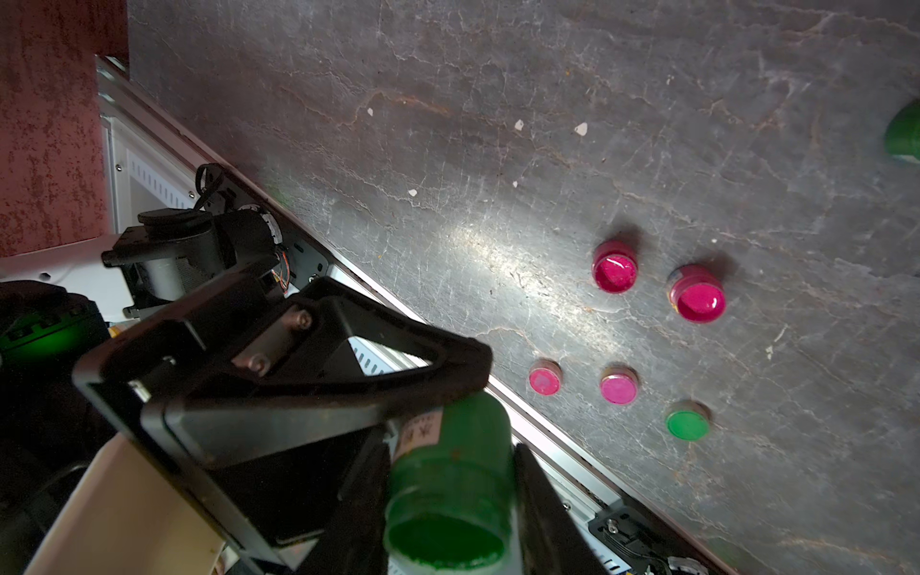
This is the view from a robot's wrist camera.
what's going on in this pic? A black gripper holds an open green jar over a gray marbled surface, where two open pink jars and some small colored lids or discs are sitting.
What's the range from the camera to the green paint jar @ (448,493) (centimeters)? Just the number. 7.2
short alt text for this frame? Gripper holding a green jar above a gray surface
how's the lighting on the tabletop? Rather dim, with a bright glare patch near the middle
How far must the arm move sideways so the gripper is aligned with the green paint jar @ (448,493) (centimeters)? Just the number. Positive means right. -0.2
